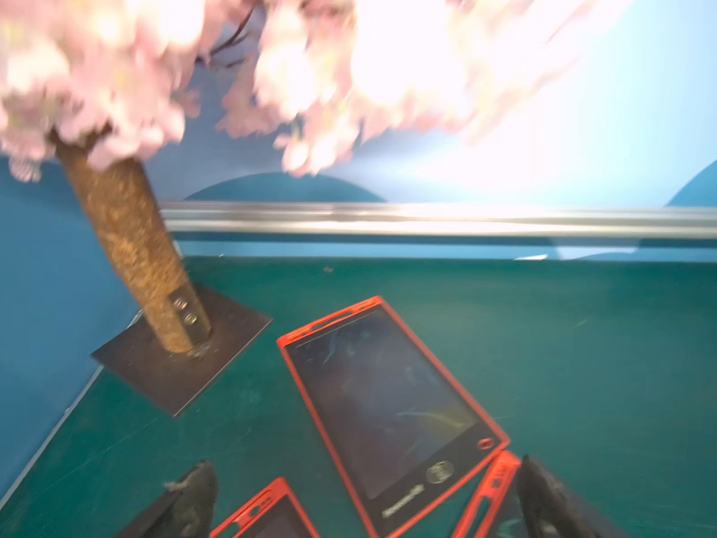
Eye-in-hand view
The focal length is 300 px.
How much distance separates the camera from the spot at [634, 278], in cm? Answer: 42.1
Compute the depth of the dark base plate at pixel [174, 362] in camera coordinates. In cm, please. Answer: 32.3
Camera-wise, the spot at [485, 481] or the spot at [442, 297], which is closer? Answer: spot at [485, 481]
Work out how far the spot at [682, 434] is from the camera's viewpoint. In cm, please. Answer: 25.8
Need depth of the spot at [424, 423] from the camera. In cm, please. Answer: 27.0
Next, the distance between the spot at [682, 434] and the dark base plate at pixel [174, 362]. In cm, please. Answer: 50.2
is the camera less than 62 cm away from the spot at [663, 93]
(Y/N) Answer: Y.
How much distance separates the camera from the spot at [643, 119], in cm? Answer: 35.2
